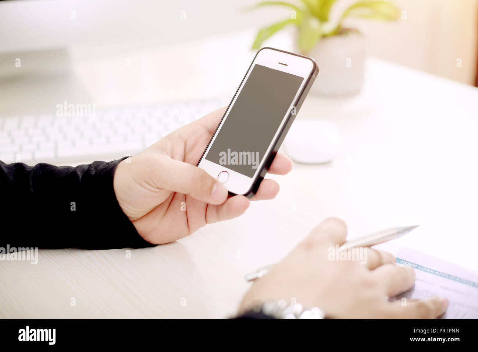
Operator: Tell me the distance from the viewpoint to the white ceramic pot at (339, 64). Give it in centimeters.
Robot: About 87.3 cm.
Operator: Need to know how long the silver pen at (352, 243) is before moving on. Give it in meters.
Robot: Roughly 0.147 m.
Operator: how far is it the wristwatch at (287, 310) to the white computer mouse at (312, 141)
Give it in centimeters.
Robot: Close to 26.3 cm.
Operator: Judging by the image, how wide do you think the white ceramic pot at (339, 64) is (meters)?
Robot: 0.086 m or so.
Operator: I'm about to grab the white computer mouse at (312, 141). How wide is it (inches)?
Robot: I'd say 2.4 in.
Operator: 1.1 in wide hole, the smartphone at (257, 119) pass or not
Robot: No.
